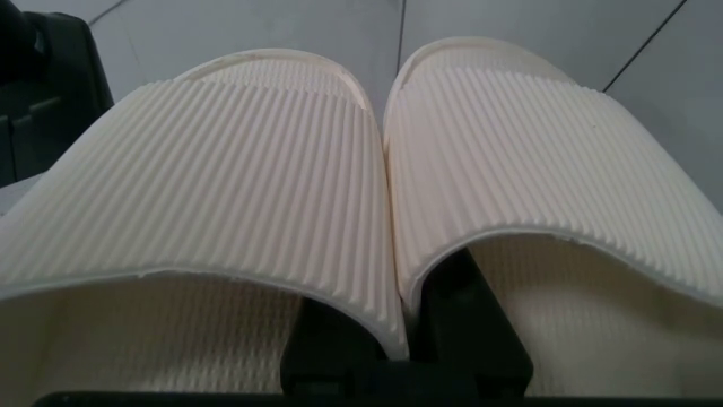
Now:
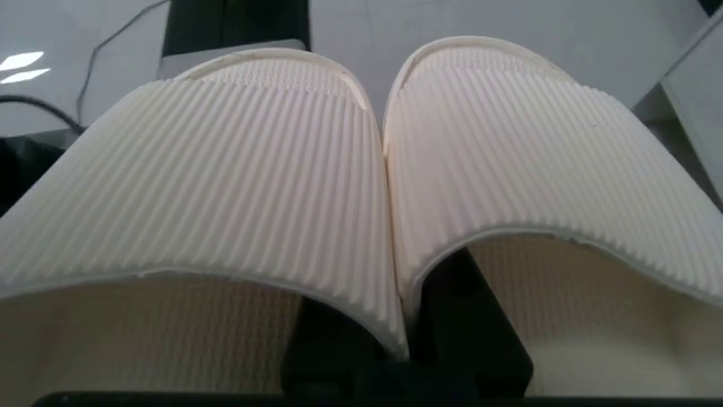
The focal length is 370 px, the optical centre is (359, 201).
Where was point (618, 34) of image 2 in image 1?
[375, 65]
